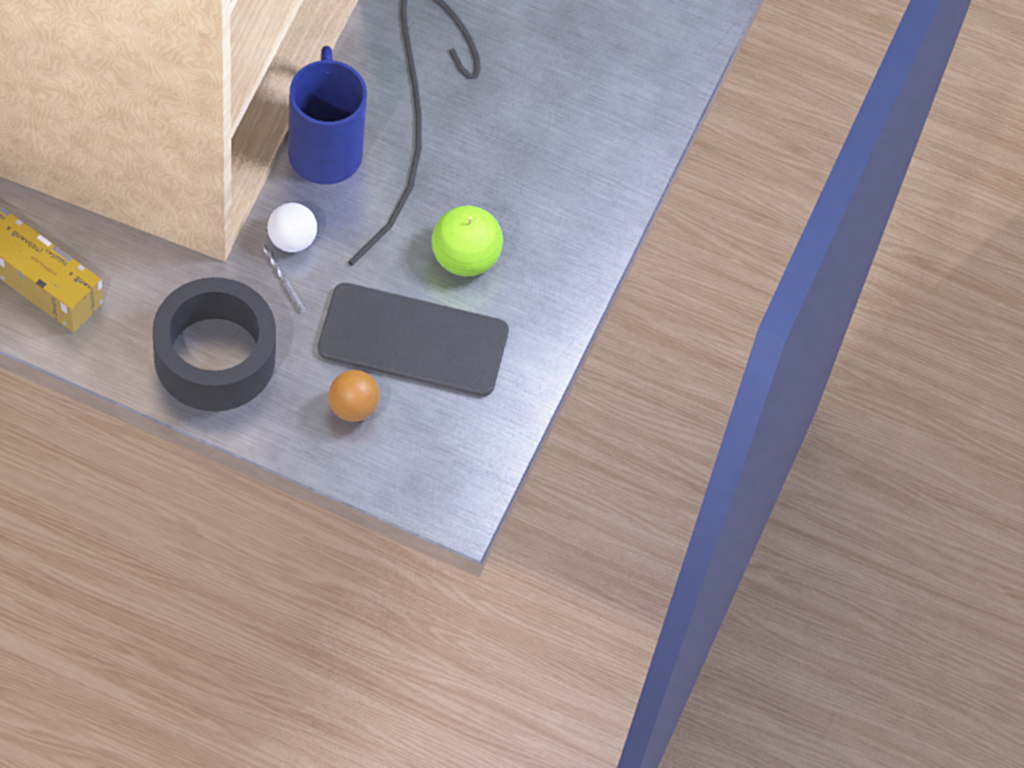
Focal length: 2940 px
What's the distance to the phone located at (413, 339) from the camera position? approx. 254 cm
From where this photo was taken, how far away is the spot at (90, 652)? approx. 322 cm
Not the pixel distance, the real one: how far is the spot at (347, 193) from the ball located at (353, 395)? approx. 23 cm
the ball located at (353, 395) further than 200 cm from cam
Reply YES or NO. YES
Which has the larger distance to the camera, the spot at (511, 407) or the spot at (96, 575)? the spot at (96, 575)
How far away does the spot at (328, 71) sit from the point where this was shot? approx. 257 cm
does the spot at (43, 124) exceed 110 cm in distance from the camera
Reply YES or NO. YES
